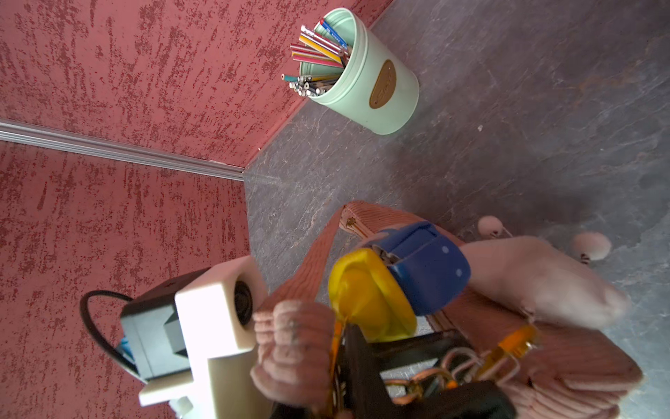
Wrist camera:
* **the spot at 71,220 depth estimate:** 53.4 centimetres
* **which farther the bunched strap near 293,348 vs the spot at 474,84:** the spot at 474,84
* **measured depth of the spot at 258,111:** 63.1 centimetres
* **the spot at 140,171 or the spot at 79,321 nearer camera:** the spot at 79,321
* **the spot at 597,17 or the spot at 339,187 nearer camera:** the spot at 597,17
